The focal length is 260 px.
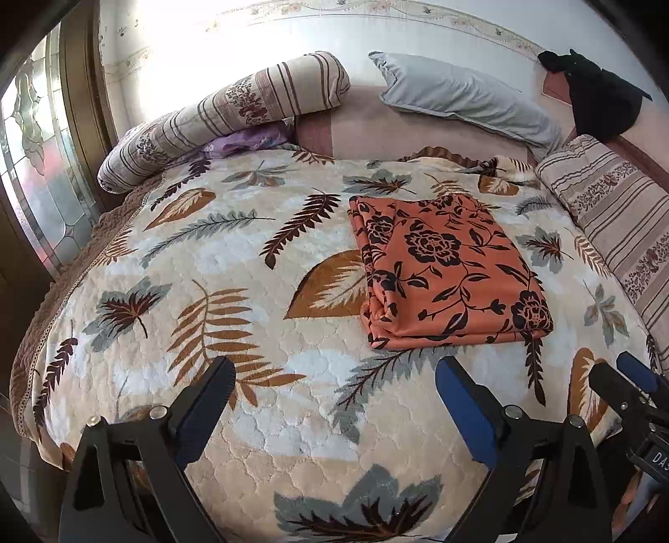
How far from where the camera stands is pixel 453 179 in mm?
533

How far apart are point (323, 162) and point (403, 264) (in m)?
0.43

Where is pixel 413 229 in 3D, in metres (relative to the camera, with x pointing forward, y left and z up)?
(0.321, -0.105, 0.076)

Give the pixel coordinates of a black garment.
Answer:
(597,95)

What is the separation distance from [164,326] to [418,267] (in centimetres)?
31.1

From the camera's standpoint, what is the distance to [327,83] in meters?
0.42

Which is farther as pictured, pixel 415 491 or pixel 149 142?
pixel 149 142

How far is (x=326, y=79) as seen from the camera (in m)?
0.41

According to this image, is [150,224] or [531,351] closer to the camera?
[531,351]

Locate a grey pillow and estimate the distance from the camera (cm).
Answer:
(463, 95), 44.3 cm

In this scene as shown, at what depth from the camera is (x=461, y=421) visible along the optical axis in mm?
80

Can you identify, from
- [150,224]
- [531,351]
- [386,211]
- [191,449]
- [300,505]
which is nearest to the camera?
[191,449]

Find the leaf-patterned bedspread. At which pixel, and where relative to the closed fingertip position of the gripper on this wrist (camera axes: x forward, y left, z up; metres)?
[235, 292], offset (0.177, 0.124, 0.028)

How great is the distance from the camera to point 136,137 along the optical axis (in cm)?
43.8

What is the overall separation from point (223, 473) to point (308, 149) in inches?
28.05

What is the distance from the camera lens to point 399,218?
0.35 meters

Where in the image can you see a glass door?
(37,167)

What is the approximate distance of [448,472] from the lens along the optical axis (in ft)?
0.54

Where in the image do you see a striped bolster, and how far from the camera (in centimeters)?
[217, 121], 45.8 centimeters

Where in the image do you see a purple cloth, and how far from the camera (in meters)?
(247, 143), 0.537 meters

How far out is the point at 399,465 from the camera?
17.3 cm

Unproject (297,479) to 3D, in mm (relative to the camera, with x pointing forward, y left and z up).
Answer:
(168, 30, -160)

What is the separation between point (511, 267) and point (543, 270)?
15.2 centimetres
